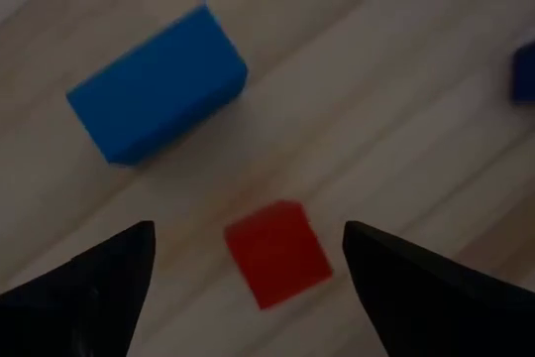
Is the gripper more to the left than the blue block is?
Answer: No
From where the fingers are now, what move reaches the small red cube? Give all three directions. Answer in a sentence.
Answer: Relative to the jaws and in their own frame, the small red cube is 0.9 cm to the right, 0.7 cm down and 0.1 cm forward.
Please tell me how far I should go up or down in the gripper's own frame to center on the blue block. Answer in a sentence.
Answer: The gripper's vertical error to the blue block, expressed in its own frame, is 4.9 cm up.
